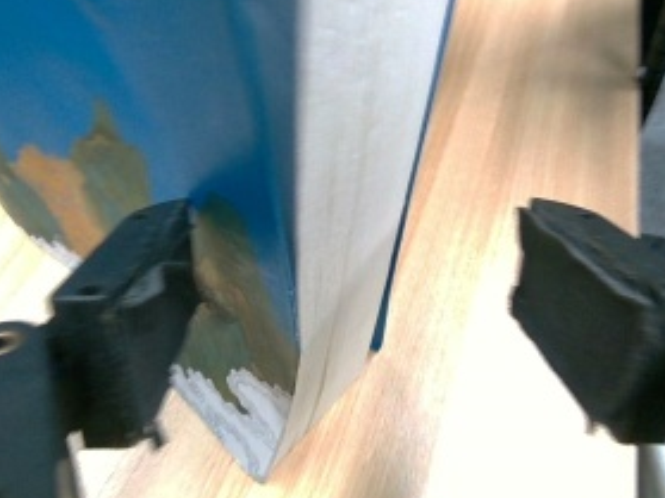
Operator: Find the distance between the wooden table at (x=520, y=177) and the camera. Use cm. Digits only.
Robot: 22.2
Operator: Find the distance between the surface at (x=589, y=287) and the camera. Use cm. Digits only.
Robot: 7.7
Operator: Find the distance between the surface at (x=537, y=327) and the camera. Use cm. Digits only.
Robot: 9.3
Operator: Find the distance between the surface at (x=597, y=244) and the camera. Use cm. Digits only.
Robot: 8.0
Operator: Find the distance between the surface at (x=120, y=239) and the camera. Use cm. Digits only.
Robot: 8.4
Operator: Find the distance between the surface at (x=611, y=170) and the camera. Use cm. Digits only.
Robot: 22.7
